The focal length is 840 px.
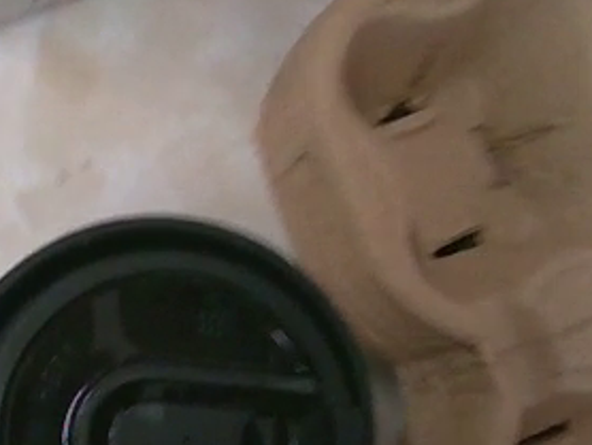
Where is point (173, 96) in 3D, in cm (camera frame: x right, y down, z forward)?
(-4.3, -4.4, 29.7)

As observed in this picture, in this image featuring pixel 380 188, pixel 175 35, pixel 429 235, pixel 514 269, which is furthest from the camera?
pixel 175 35

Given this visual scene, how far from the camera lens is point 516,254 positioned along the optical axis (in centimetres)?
25.0

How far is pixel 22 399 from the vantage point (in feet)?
0.473

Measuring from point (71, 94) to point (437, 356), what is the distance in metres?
0.149

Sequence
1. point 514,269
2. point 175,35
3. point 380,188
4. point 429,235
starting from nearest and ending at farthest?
point 380,188, point 514,269, point 429,235, point 175,35

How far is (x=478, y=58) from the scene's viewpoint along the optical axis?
0.275 meters

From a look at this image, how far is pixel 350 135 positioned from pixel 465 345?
6.1 centimetres

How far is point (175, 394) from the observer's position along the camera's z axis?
153mm

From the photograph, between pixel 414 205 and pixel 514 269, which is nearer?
pixel 514 269

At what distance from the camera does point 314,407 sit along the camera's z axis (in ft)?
0.527

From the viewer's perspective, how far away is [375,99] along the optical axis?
0.263 m

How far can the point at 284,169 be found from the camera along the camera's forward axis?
0.237 meters

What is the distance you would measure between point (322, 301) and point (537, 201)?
0.440 ft

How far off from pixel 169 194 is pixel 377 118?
74 millimetres

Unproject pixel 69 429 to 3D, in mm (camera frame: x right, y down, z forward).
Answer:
(-40, 37, 144)

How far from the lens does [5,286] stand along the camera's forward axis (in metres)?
0.149

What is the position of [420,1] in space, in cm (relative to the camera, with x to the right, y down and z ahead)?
(3.2, -5.8, 23.7)

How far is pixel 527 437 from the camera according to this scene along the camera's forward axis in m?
0.259

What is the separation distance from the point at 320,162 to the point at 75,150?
101 mm

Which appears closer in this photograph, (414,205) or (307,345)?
(307,345)

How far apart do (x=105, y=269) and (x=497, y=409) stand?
4.38 inches
